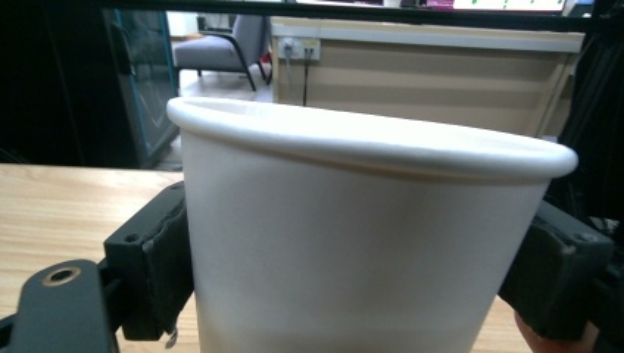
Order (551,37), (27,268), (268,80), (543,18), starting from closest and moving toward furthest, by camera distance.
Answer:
(27,268) → (543,18) → (551,37) → (268,80)

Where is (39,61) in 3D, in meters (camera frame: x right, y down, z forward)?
(-0.898, -0.385, 1.049)

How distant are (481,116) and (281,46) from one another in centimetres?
93.8

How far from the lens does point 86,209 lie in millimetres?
259

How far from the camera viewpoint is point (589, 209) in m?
1.098

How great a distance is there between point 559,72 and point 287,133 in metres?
1.671

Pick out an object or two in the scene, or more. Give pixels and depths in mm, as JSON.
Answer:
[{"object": "white paper cup", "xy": [361, 236], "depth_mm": 51}]

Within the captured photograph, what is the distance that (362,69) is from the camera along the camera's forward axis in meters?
1.353

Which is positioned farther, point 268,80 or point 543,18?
point 268,80

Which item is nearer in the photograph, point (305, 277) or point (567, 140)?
point (305, 277)

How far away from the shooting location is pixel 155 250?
0.221 ft

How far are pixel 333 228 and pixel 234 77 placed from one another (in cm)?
394.3

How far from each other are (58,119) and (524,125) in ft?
6.280

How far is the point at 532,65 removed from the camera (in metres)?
1.309

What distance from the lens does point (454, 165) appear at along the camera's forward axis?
0.046 meters

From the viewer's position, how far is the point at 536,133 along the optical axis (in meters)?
1.423

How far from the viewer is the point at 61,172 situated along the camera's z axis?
0.310 meters

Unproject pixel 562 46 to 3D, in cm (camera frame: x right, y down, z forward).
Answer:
(100.4, -52.1, 125.9)
